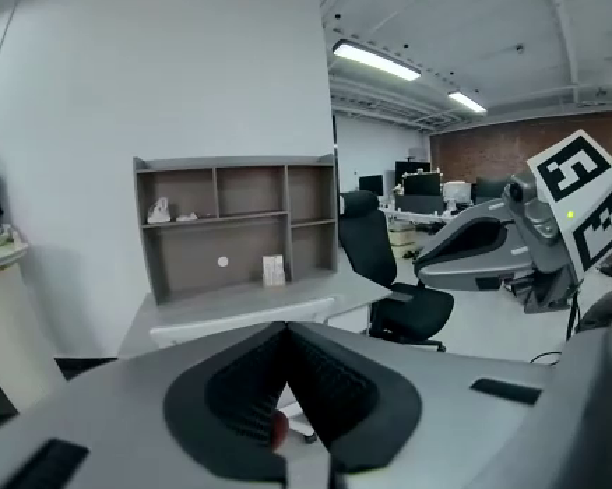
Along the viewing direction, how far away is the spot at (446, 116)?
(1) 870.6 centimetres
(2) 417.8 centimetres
2
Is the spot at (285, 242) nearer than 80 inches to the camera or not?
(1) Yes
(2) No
1
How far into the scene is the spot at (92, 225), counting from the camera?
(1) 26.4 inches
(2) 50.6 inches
1
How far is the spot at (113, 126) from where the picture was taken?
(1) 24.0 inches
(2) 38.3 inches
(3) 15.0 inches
1
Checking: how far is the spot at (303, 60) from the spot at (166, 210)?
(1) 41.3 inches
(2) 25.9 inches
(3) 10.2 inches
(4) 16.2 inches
1
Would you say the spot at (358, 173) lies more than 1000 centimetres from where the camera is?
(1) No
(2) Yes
1
